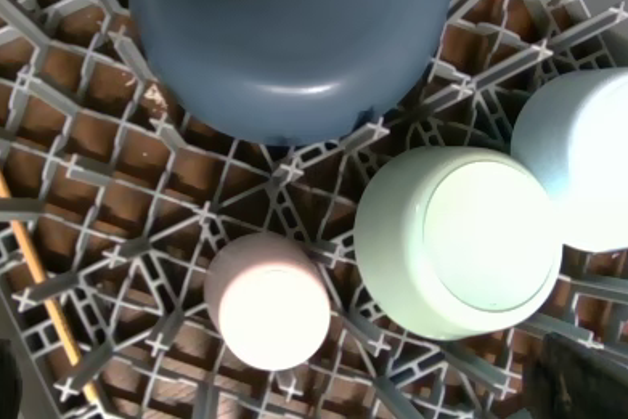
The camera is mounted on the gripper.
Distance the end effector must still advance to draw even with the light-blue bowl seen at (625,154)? 0.21 meters
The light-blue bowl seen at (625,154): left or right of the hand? right
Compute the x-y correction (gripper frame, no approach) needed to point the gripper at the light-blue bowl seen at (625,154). right 0.20 meters, down 0.03 meters
